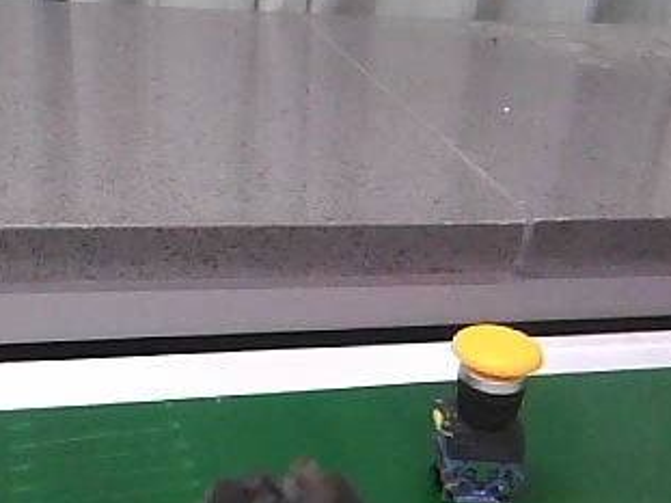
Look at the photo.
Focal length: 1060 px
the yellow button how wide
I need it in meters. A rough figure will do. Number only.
0.04
